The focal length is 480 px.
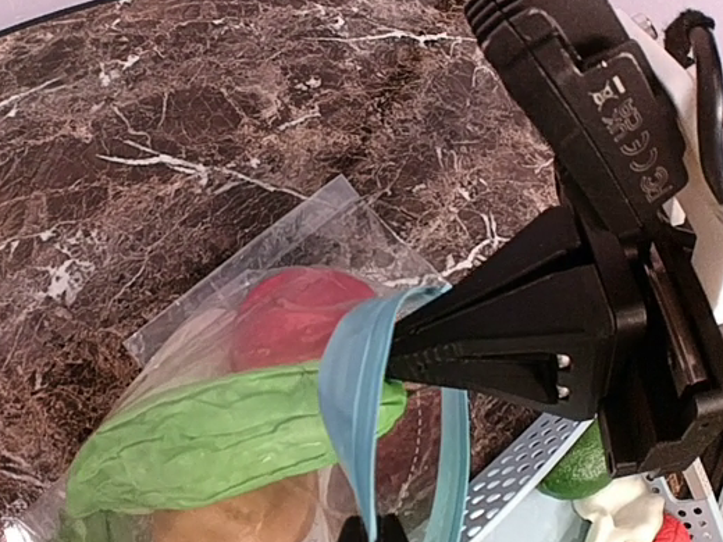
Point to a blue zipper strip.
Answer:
(353, 391)

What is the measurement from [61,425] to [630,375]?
0.883ft

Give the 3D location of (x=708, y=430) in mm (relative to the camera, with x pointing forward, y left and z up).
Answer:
(93, -87, -39)

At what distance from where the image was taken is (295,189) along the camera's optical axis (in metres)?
0.342

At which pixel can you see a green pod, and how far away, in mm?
(209, 438), 144 mm

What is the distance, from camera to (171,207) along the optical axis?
298 millimetres

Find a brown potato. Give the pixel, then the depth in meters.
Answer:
(228, 537), 0.156 meters

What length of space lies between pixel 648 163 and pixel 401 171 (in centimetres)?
32.1

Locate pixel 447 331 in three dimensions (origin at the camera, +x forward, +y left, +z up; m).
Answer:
(0.142, -0.026, -0.018)

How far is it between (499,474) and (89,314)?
0.269 meters

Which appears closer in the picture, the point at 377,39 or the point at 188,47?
the point at 188,47

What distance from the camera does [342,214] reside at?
0.349 meters

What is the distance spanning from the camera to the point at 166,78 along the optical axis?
33.7cm

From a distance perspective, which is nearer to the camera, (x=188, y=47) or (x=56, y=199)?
(x=56, y=199)

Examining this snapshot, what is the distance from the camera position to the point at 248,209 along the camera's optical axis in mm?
320

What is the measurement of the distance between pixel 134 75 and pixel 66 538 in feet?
1.069

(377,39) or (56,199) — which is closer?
(56,199)

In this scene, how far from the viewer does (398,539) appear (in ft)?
0.253

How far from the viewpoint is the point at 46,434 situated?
21.4 centimetres

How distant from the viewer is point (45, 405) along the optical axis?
0.720 feet
